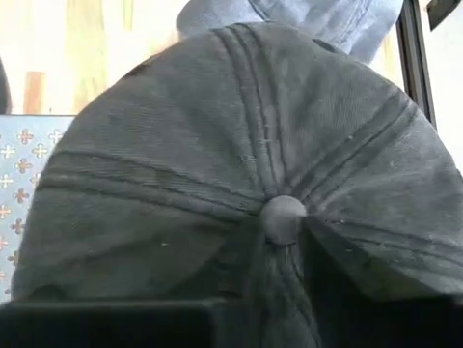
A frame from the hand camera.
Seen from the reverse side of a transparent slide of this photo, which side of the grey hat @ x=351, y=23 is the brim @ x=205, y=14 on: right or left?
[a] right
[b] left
[a]
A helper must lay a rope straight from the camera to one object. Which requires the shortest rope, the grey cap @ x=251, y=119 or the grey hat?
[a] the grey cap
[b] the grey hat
[a]
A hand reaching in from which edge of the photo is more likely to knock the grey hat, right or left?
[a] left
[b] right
[b]
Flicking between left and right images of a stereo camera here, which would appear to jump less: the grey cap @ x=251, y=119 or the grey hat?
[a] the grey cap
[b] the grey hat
[b]
